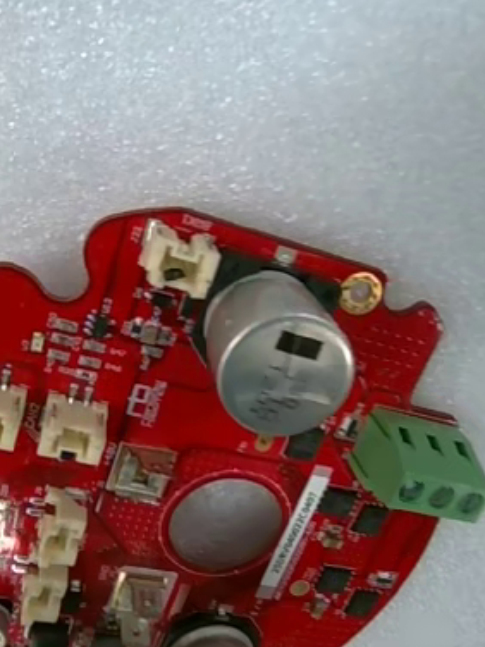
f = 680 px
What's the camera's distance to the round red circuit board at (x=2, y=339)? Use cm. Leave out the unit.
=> 8.6
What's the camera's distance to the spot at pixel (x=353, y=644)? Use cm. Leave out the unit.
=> 12.5
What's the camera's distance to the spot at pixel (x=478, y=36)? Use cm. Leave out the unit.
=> 8.9
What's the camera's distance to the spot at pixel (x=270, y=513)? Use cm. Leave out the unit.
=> 10.7
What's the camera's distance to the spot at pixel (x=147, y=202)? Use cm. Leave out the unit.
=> 9.4
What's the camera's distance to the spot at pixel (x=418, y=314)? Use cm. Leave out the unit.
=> 9.6
